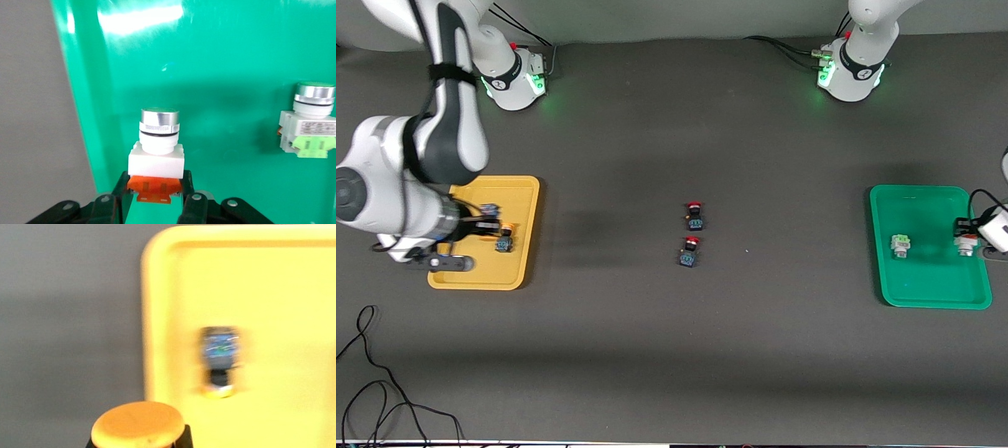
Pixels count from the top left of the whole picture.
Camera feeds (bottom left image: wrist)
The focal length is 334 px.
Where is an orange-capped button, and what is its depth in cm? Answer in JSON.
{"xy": [136, 431], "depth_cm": 13.4}
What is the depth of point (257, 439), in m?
0.420
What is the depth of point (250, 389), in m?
0.396
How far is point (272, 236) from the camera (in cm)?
31.3
